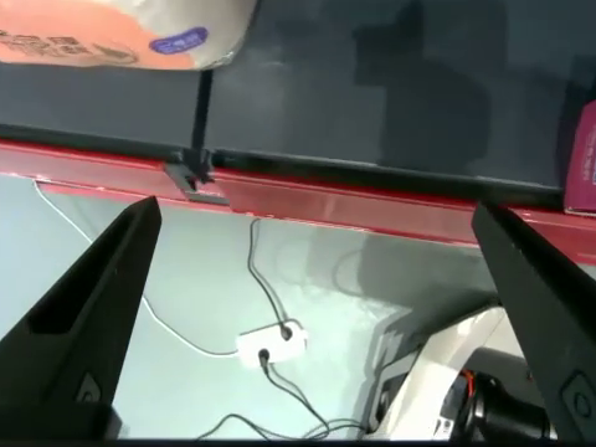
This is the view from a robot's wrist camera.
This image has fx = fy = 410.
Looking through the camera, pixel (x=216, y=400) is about 121 cm away.
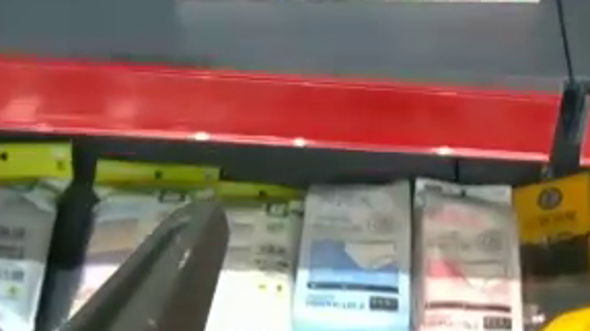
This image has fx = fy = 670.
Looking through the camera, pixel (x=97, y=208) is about 81 cm away.
